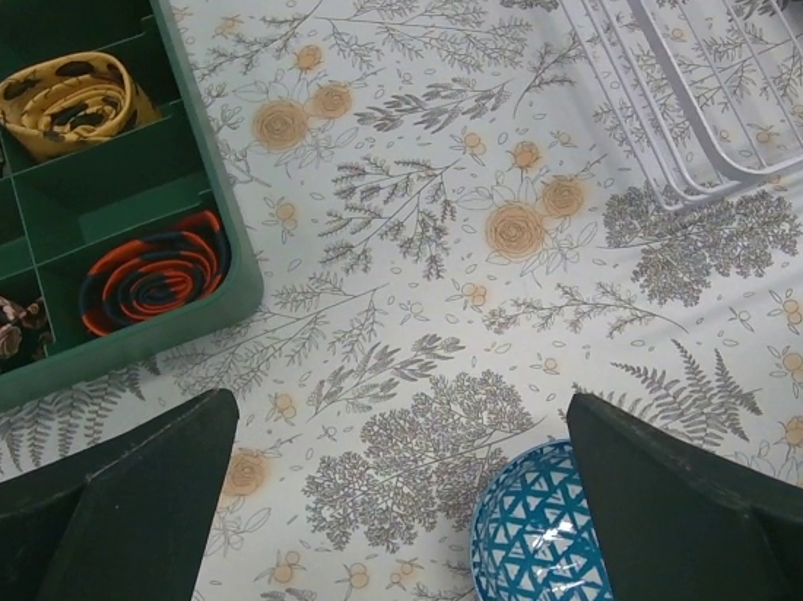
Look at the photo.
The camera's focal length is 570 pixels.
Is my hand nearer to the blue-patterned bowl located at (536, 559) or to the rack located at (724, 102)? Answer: The closer one is the blue-patterned bowl.
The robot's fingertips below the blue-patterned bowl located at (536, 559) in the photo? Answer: No.
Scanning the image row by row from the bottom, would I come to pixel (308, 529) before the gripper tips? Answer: Yes.
